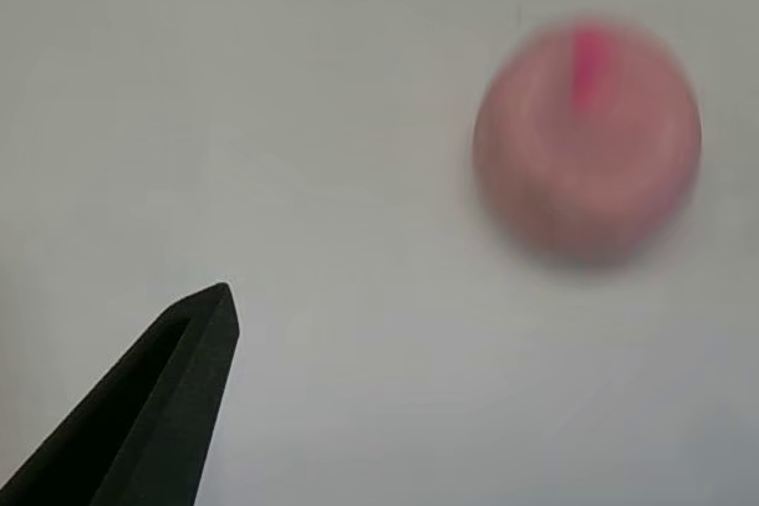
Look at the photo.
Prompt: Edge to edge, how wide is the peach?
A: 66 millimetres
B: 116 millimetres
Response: A

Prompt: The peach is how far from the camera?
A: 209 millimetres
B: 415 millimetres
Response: A

